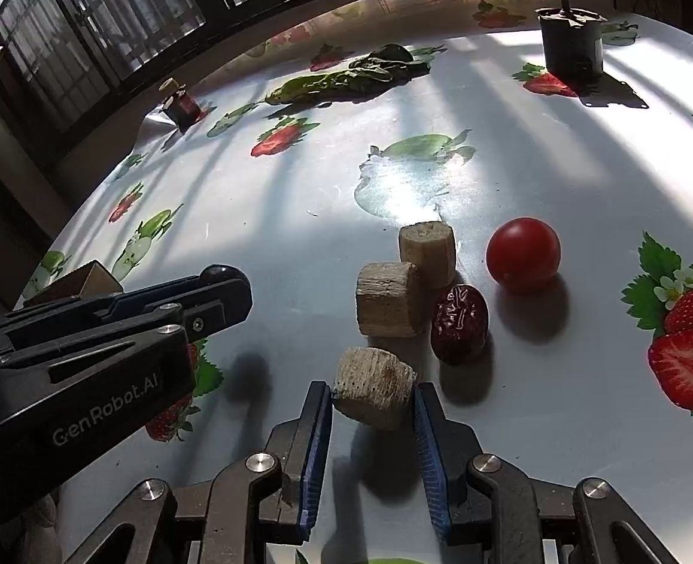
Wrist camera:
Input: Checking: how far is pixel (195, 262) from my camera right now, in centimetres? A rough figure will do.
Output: 25
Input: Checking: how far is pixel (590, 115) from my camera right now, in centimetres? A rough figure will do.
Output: 20
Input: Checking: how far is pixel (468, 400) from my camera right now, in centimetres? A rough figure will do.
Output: 12
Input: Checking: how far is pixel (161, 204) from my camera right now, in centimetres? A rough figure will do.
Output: 36
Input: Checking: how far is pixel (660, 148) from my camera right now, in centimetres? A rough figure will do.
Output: 16
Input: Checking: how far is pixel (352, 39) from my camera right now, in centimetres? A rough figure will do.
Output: 49
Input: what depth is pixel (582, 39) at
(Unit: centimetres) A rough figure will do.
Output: 21
